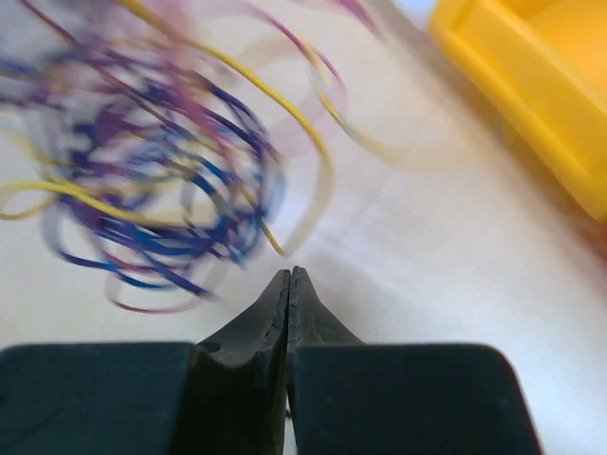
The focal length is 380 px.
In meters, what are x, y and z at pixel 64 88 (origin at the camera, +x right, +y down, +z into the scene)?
(-0.174, -0.102, 0.267)

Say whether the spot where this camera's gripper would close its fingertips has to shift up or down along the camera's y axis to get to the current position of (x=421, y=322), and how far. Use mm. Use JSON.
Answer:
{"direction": "down", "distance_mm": 22}

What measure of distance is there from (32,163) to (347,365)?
296 mm

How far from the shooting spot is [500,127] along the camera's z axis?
0.187 meters

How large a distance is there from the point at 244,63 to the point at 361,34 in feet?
0.248

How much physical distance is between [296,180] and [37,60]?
239 millimetres

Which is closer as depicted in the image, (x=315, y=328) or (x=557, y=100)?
(x=315, y=328)

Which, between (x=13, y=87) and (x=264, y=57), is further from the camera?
(x=13, y=87)

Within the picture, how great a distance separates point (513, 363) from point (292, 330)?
11.5 cm

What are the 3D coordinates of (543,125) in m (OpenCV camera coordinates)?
(0.096, -0.042, 0.149)

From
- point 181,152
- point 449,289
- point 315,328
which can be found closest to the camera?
point 315,328

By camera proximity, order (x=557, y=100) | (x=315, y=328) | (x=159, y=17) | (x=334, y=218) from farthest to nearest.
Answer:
(x=159, y=17) → (x=334, y=218) → (x=557, y=100) → (x=315, y=328)

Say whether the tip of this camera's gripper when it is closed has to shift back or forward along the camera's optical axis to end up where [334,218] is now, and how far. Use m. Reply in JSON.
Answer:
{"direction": "forward", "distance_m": 0.042}

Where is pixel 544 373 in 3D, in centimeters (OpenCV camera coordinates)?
(9.6, 5.7, 14.9)

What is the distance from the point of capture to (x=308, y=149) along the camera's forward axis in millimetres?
208

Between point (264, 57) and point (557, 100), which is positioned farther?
point (264, 57)

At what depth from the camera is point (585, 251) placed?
16.0 centimetres

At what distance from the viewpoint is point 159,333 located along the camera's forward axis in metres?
0.193

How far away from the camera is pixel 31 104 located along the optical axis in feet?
0.884

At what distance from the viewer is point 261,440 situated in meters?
0.068

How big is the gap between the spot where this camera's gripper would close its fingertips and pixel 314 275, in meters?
0.036

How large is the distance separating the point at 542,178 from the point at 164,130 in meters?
0.211

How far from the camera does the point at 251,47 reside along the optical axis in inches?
9.52

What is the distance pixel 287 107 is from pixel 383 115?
5.6cm

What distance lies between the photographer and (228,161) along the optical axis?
216mm

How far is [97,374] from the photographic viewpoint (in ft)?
0.108

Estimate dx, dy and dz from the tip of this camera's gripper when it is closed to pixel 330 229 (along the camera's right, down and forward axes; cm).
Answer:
(1.8, -1.9, 4.0)
